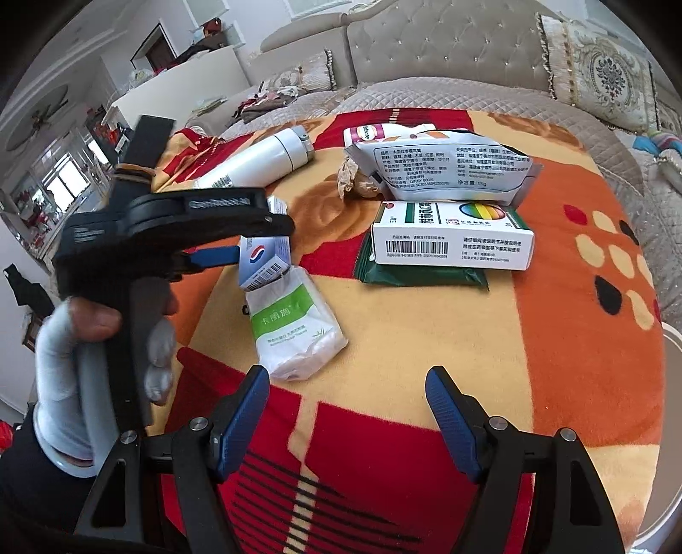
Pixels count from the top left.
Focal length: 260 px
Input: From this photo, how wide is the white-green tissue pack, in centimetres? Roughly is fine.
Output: 5
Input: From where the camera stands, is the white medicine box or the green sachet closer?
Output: white medicine box
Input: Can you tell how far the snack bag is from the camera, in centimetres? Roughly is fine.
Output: 14
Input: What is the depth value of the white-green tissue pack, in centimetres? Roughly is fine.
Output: 16
